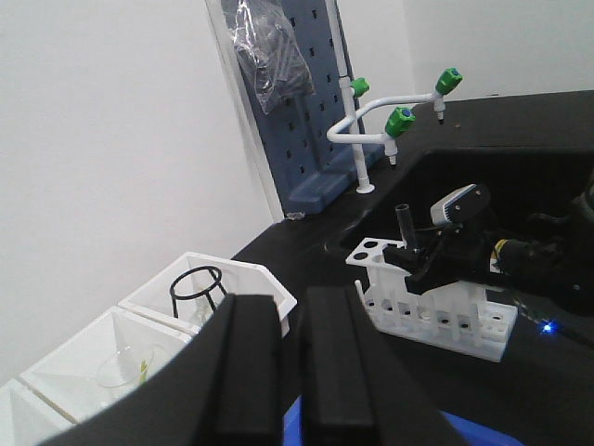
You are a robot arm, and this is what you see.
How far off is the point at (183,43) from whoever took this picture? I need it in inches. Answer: 34.4 inches.
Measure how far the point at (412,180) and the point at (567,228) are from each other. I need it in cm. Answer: 74.7 centimetres.
